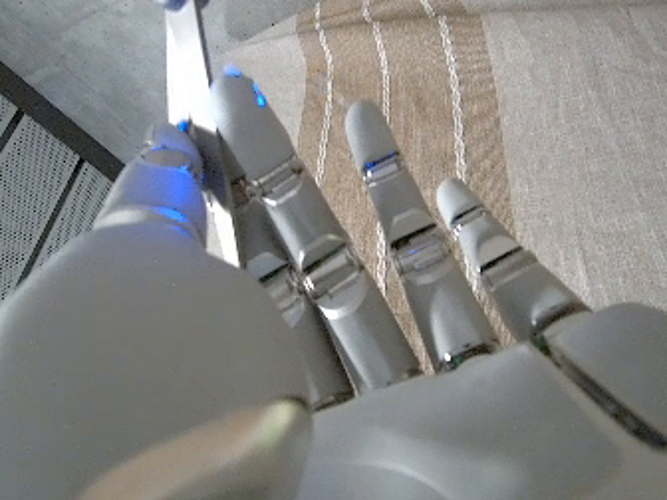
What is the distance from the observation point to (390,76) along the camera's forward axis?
72.0 cm

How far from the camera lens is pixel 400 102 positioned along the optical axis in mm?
681

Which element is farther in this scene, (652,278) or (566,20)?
(566,20)

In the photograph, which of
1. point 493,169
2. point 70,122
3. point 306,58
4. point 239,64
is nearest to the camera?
point 493,169

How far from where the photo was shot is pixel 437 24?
718 millimetres

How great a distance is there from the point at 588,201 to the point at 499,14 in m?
0.330

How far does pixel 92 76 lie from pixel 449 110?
1.077 m

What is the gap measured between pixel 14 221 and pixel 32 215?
5.2 cm

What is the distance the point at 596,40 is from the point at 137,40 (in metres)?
1.023

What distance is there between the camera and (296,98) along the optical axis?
825 mm

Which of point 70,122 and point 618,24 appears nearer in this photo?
point 618,24

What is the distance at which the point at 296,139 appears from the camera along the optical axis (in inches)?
29.99

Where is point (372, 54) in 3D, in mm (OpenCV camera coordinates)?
(66, -307, 767)

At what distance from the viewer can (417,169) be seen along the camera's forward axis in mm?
604

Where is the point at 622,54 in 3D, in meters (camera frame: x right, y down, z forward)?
(0.347, -0.215, 0.535)

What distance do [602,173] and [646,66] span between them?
0.142 meters

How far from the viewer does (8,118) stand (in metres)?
1.261

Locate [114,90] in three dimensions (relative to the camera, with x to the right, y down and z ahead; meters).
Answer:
(-0.622, -0.415, 1.279)

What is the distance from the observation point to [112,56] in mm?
1184

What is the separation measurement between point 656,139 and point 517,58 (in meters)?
0.210

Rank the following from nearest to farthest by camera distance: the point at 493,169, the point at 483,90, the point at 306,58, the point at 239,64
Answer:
the point at 493,169, the point at 483,90, the point at 306,58, the point at 239,64

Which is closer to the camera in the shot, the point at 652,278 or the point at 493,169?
the point at 652,278

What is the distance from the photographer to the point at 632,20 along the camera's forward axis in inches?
21.66
